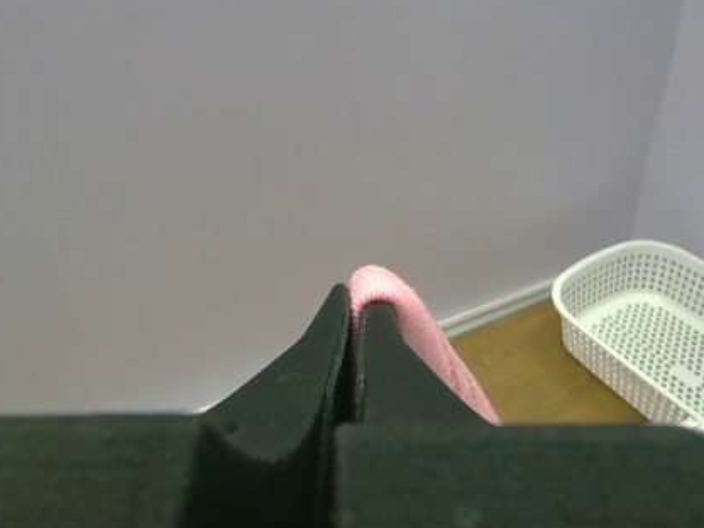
From where this photo was taken, how far away is the point at (205, 385) in inches?
Answer: 33.0 inches
camera to the point at (219, 317) distance pls
[inches]
Answer: 30.9 inches
dist the point at (564, 51) to the point at (232, 462) in inches?
Answer: 32.4 inches
What is the distance between the camera and the point at (73, 229) in inches?
Answer: 25.4 inches
farther from camera: the point at (154, 131) or the point at (232, 462)?
Answer: the point at (154, 131)
